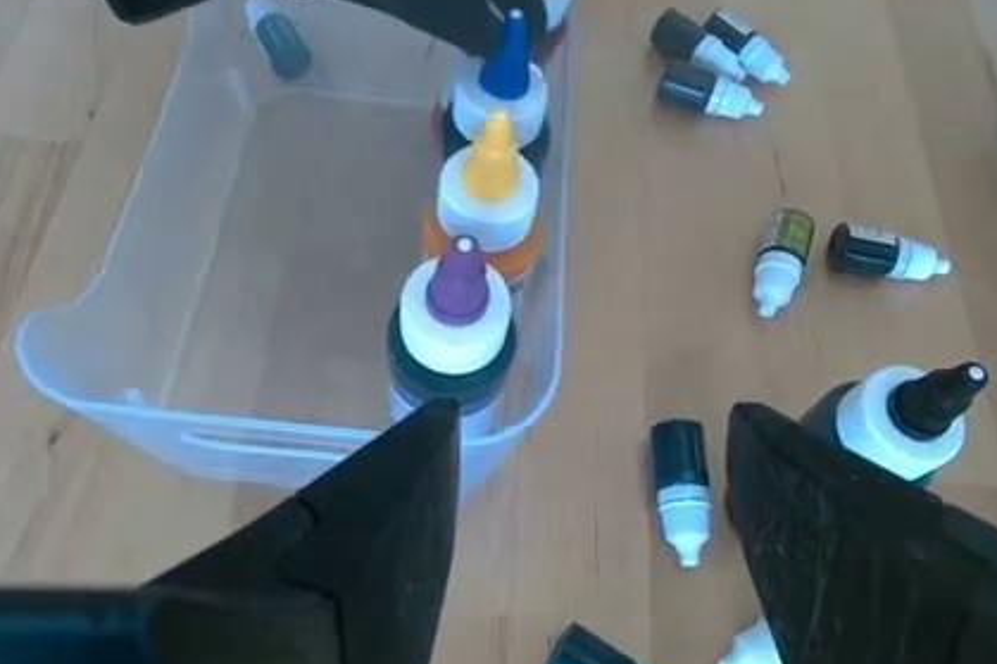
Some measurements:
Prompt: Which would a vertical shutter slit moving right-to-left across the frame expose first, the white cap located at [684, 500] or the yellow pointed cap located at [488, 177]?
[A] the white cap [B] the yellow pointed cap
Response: A

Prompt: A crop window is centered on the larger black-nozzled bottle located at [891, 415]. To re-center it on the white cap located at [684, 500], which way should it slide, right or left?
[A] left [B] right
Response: A

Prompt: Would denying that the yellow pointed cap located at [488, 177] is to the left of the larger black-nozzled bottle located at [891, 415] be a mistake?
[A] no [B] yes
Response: B

